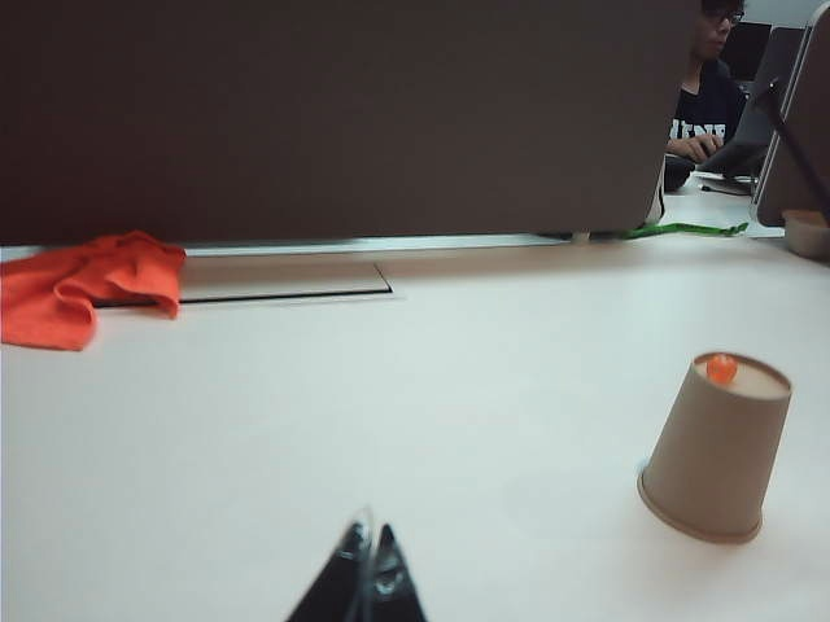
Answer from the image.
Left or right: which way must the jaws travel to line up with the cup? Right
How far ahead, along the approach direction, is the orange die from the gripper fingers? ~21.2cm
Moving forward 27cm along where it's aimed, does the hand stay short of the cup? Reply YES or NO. NO
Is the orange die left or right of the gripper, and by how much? 17.5cm to the right
